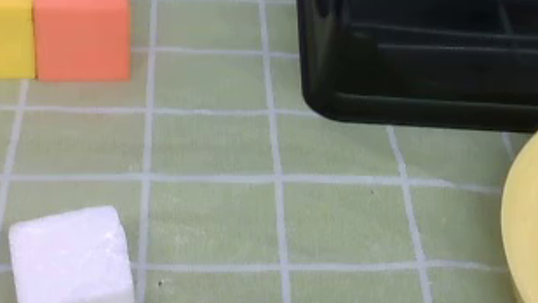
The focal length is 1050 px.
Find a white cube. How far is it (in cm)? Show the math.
Position in the image: (72, 276)
Edges: (17, 290), (128, 271)
Size in pixels = sqrt((128 - 17)**2 + (290 - 271)**2) = 113 px
Actual size ~ 3.5 cm
Depth = focal length * actual size / size in pixels = 1050 * 3.5 / 113 = 32.5 cm
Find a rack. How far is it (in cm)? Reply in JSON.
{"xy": [429, 26], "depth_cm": 49.5}
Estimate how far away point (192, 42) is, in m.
0.496
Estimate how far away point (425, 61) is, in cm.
45.4
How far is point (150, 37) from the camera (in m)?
0.494
